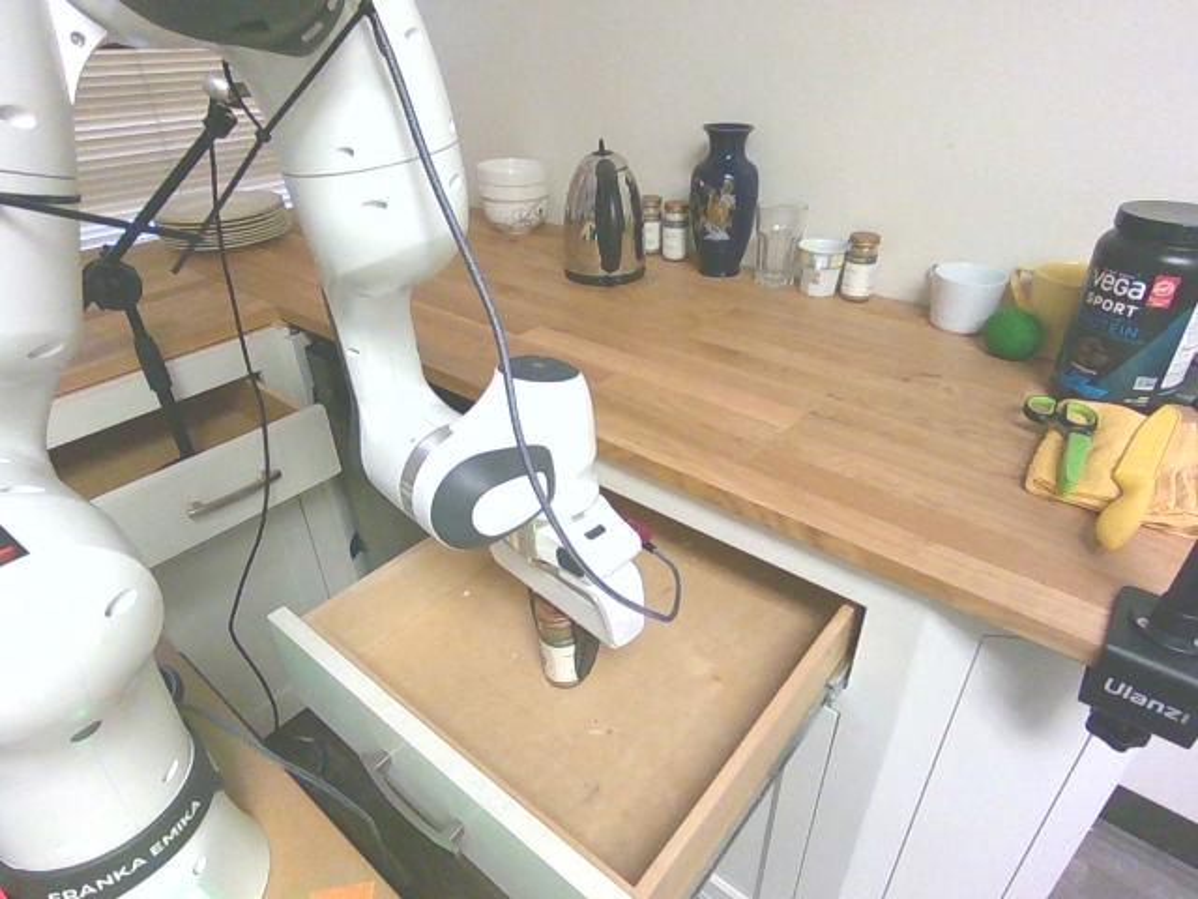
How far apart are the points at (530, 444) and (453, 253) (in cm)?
16.7
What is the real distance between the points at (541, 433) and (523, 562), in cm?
20.1
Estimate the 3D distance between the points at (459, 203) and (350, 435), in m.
0.254
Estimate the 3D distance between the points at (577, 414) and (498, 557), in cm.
24.0
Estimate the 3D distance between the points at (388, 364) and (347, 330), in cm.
4.7
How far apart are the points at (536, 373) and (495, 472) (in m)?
0.094
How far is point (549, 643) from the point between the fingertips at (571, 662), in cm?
3.2
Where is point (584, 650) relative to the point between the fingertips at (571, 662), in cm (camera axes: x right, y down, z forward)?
1.5, -2.6, -5.1
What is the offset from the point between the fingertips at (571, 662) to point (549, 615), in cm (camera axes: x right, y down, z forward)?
-2.3, -5.5, -2.1
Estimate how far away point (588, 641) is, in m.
0.730
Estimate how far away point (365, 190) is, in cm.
41.7
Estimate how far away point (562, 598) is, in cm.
70.4
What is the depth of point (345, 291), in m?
0.492
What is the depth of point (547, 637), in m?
0.780
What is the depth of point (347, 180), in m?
0.415
